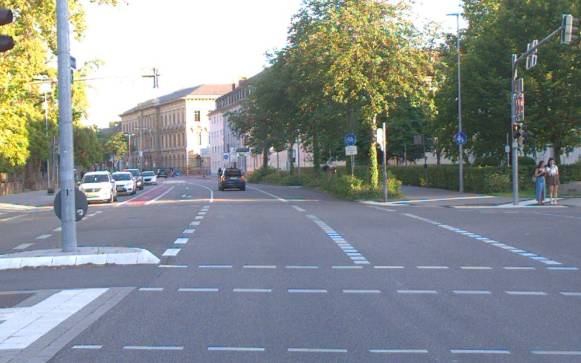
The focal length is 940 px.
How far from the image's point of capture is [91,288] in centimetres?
1197

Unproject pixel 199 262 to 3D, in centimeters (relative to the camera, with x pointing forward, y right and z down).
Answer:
(1562, -150, 129)

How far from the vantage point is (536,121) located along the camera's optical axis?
45.6 metres

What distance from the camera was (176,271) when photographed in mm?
14209

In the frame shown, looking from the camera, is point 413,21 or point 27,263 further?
point 413,21

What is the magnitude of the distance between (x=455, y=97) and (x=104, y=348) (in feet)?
153

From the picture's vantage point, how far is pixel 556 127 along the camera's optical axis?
149 feet

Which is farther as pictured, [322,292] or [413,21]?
[413,21]

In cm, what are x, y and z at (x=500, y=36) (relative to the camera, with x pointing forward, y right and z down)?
(4874, 1087, -715)

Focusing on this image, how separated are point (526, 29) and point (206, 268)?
120 ft

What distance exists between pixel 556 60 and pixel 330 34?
1104 centimetres

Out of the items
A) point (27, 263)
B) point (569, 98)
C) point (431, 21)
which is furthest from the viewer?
point (569, 98)

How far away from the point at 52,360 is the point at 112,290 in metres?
4.37

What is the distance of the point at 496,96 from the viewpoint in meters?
46.1

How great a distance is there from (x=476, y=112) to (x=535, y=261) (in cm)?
3309

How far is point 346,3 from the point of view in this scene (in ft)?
140

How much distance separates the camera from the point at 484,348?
8.19 m

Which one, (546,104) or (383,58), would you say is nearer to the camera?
(383,58)

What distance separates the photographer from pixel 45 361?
7535mm

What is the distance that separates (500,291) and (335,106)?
40498 mm

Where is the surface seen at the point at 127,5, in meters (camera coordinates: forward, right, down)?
(41.86, -7.27, -7.50)

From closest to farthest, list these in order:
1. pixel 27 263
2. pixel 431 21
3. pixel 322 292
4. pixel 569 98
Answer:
pixel 322 292 < pixel 27 263 < pixel 431 21 < pixel 569 98

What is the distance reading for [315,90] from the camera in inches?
1810
